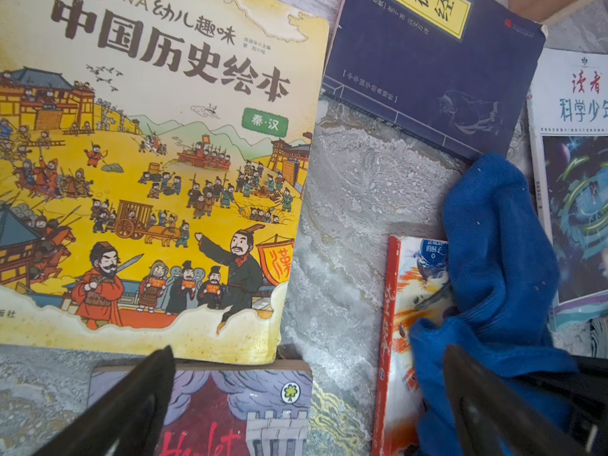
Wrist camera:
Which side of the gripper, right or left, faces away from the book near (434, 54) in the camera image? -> Left
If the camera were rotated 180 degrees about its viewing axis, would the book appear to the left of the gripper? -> Yes
